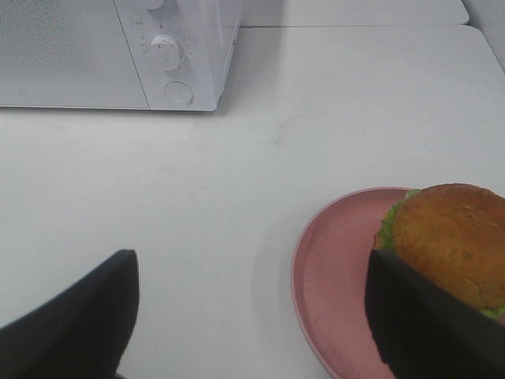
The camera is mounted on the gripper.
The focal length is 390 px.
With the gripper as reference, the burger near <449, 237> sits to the right.
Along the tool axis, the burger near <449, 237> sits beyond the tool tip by 14 centimetres.
